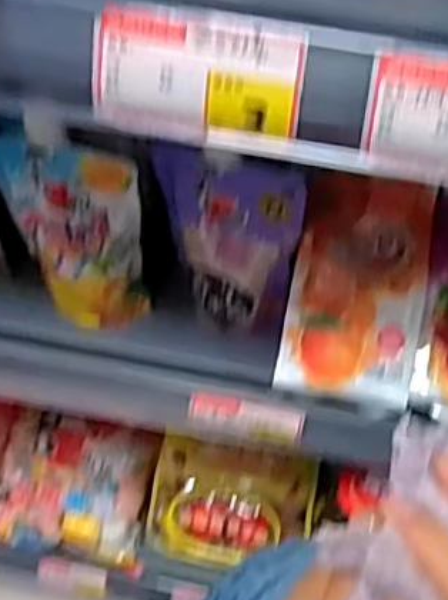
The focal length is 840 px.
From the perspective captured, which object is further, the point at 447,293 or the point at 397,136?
the point at 447,293

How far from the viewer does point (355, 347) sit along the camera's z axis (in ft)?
1.56

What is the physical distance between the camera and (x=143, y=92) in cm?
29.3

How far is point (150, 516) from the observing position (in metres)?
0.82

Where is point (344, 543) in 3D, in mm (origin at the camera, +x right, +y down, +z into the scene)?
(40, 81, 275)

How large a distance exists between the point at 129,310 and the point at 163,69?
265 mm

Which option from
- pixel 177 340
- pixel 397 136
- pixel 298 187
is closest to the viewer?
pixel 397 136

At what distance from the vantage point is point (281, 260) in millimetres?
469

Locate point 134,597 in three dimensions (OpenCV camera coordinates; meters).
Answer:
(-0.111, 0.373, 1.058)

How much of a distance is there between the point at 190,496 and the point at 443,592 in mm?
529

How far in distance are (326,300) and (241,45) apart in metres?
0.23

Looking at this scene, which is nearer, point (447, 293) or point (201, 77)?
point (201, 77)

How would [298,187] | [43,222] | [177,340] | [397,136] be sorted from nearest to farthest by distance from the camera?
[397,136], [298,187], [43,222], [177,340]

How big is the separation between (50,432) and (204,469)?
6.11 inches

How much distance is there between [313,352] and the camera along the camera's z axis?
1.587 ft

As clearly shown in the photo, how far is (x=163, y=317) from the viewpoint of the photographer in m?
0.54

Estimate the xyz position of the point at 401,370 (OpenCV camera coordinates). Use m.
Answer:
(0.102, 0.041, 0.474)

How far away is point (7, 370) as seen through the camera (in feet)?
1.82

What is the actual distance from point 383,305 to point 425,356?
0.04 m

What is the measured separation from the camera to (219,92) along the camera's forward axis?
28.6cm

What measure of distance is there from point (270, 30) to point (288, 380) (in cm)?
25.4

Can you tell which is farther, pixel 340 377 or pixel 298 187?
pixel 340 377

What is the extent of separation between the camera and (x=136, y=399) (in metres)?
0.55
